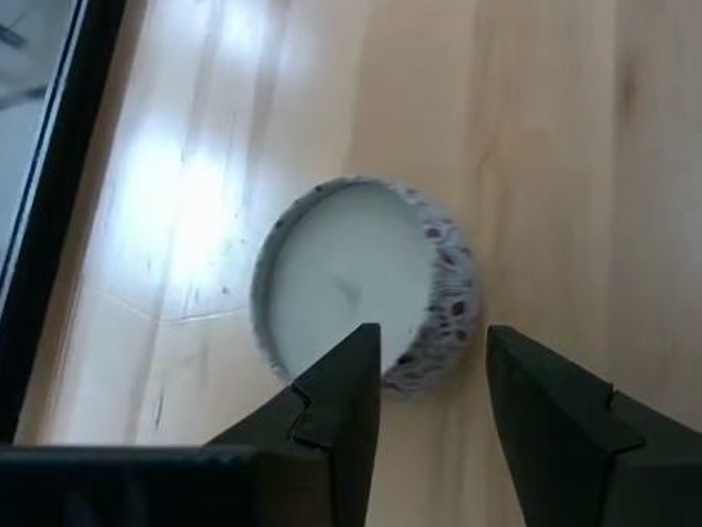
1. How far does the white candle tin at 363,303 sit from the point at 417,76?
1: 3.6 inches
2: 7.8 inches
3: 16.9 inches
1
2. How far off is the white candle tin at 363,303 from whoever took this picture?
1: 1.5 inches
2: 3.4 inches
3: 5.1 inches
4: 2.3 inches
3
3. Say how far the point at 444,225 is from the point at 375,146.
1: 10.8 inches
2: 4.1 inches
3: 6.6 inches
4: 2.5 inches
4
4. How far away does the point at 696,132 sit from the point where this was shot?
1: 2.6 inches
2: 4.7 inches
2
